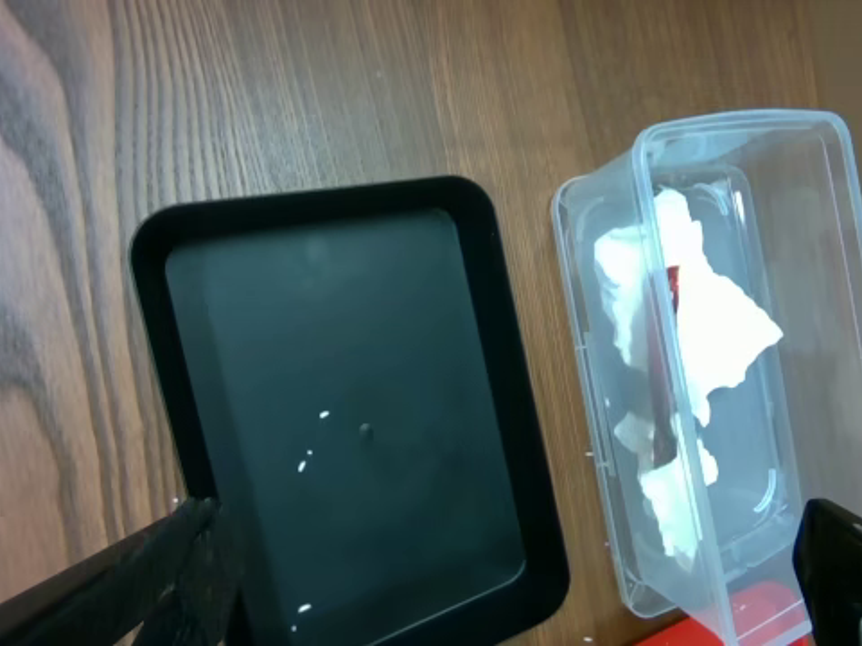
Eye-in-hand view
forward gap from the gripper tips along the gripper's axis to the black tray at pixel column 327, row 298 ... 0.241m
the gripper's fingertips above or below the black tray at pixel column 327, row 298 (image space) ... below
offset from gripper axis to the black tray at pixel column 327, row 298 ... left by 0.111m and down by 0.064m
